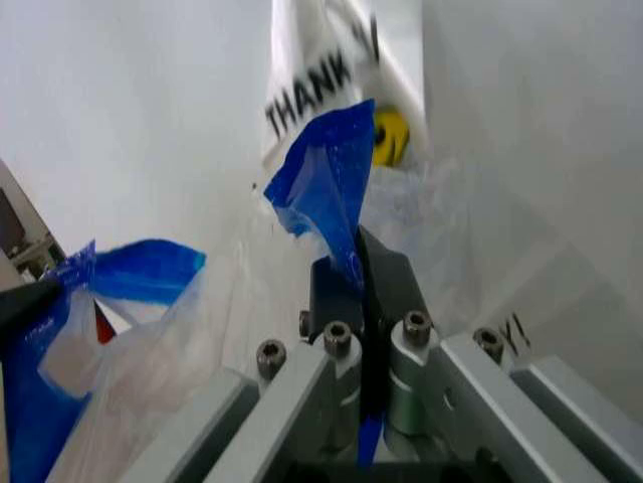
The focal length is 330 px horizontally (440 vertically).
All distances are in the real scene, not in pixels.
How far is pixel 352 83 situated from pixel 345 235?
0.300m

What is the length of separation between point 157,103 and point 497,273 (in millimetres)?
536

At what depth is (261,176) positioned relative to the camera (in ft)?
1.622

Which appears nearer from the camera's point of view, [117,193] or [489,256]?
[489,256]

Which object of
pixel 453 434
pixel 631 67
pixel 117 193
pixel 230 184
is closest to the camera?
pixel 453 434

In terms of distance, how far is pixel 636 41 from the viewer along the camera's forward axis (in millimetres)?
295

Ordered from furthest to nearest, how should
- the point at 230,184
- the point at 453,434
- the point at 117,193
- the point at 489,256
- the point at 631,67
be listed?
1. the point at 117,193
2. the point at 230,184
3. the point at 489,256
4. the point at 631,67
5. the point at 453,434

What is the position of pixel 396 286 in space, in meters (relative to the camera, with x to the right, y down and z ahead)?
(0.025, 0.011, 0.105)

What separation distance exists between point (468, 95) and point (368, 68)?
0.371 feet

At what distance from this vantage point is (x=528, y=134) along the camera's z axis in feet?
1.153

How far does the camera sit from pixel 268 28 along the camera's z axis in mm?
408

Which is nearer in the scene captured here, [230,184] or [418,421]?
[418,421]

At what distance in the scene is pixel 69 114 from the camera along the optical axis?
1.985 ft

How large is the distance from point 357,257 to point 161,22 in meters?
0.481

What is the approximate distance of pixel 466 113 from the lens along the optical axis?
36.5cm

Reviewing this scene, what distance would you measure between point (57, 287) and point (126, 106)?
0.437m

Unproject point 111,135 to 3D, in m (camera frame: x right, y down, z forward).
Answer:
(-0.373, -0.145, 0.586)

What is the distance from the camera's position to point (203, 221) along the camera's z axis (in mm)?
578

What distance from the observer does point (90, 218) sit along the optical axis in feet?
2.319

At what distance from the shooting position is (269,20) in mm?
403

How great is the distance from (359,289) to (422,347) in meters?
0.028

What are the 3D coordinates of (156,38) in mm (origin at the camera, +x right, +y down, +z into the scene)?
(-236, -223, 476)

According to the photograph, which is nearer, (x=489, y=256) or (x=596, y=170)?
(x=596, y=170)
